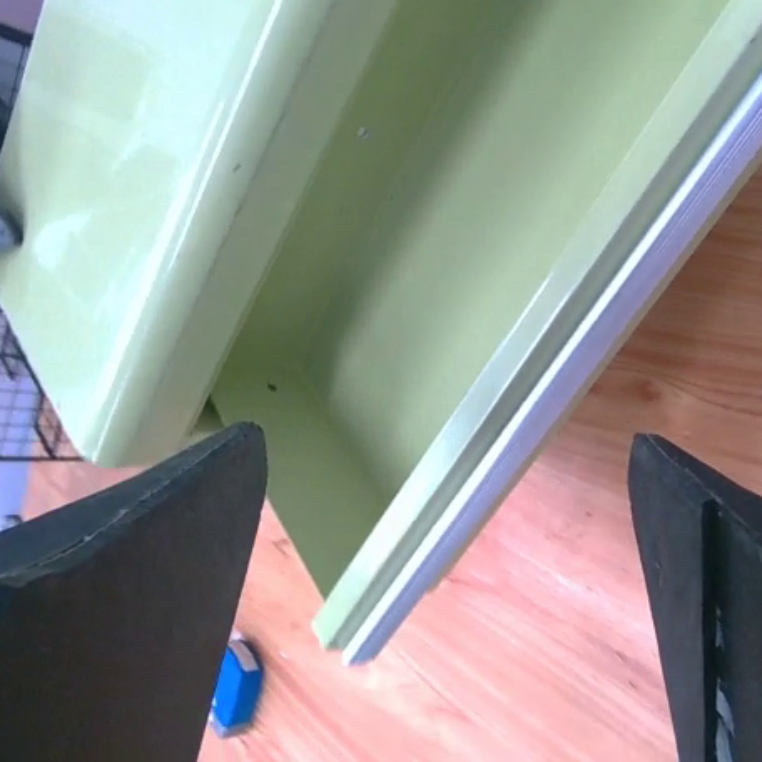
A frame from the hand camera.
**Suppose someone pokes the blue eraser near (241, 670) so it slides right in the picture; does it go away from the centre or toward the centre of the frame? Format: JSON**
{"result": "toward the centre"}

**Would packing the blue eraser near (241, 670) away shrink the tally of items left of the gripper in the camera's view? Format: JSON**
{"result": "yes"}

